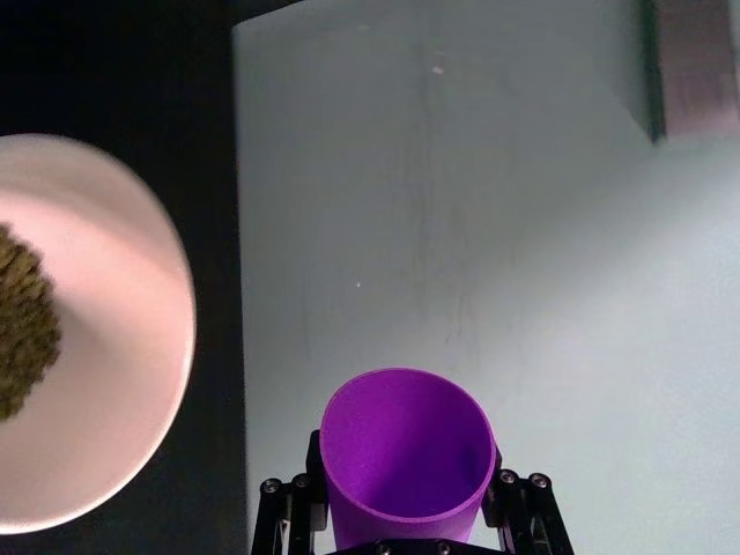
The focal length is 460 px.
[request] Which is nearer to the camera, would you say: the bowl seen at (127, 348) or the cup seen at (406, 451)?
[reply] the cup
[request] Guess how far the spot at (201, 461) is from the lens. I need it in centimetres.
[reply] roughly 36.4 cm
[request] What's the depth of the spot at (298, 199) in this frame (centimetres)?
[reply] roughly 74.0 cm
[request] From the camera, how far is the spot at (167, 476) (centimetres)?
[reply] roughly 33.0 cm
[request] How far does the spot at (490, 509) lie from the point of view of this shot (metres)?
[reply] roughly 0.135 m
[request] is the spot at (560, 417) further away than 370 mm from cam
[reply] yes
